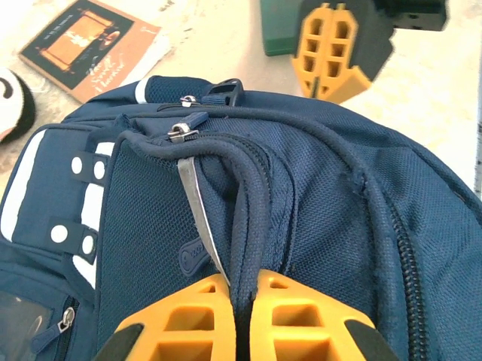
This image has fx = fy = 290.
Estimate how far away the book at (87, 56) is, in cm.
42.4
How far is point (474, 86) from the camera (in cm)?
32.3
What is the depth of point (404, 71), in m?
0.344
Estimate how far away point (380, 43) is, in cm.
19.6
